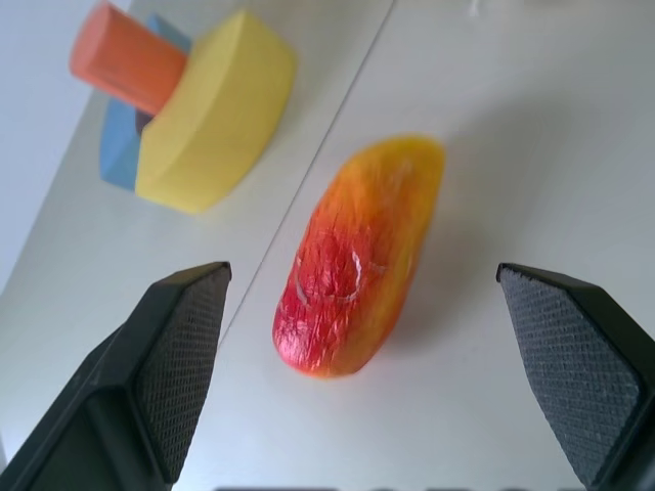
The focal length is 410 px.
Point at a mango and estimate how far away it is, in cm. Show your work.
Location: (355, 261)
Edges: (314, 376), (401, 136)
Size in pixels = sqrt((401 - 314)^2 + (376 - 136)^2) = 255 px
Actual size ≈ 10.8 cm
Distance = focal length * actual size / size in pixels = 410 * 10.8 / 255 = 17.4 cm
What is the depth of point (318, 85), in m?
0.267
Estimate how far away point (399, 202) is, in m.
0.161
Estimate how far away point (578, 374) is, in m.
0.071
